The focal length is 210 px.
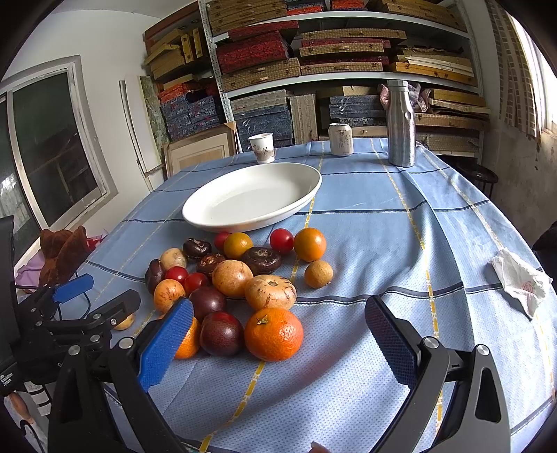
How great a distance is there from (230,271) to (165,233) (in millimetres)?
253

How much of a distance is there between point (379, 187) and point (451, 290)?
254mm

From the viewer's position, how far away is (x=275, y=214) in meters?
0.28

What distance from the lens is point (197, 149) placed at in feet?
4.59

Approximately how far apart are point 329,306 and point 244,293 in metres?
0.08

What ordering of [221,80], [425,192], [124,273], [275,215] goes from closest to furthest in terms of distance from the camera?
[275,215] → [124,273] → [425,192] → [221,80]

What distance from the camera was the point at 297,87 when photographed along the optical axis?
4.058 feet

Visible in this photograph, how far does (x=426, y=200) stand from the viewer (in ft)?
0.91

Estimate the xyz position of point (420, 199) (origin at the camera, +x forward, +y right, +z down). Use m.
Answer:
(0.293, 0.229, -0.062)

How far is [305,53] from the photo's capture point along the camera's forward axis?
0.95 metres

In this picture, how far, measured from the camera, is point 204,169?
70.1 cm

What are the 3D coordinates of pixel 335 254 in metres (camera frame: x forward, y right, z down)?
(0.249, 0.065, 0.020)

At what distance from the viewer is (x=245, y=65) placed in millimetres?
1017

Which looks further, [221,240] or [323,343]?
[221,240]

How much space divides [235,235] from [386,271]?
18.1 cm

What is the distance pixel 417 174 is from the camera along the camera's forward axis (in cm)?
38.7

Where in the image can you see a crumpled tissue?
(522, 283)

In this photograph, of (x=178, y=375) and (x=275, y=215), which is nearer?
(x=178, y=375)
